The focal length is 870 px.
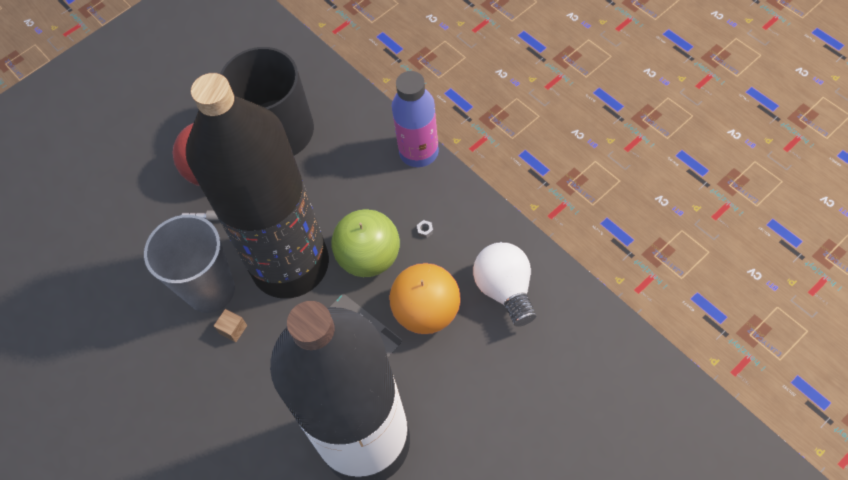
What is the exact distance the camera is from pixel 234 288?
0.951 meters

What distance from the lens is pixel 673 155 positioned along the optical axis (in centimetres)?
192.1

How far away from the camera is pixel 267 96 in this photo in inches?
41.50

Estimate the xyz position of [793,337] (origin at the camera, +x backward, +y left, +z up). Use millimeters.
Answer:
(-1711, -723, -191)

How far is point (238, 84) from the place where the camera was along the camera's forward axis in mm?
1007

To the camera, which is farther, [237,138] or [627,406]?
[627,406]

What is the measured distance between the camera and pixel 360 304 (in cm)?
93.5

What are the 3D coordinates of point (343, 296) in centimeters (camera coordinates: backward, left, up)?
(-93.9, 8.7, -6.1)

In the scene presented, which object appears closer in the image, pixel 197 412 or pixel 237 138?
pixel 237 138

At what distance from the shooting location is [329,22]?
2.163 m

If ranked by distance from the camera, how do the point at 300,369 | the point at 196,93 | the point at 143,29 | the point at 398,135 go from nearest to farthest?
the point at 300,369, the point at 196,93, the point at 398,135, the point at 143,29

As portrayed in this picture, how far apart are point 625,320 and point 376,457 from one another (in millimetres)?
306

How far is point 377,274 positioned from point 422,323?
0.087m

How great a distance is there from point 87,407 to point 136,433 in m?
0.063

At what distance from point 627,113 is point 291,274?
1278mm

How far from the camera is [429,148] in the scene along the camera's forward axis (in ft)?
3.229

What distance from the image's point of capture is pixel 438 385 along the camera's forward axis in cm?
88.7
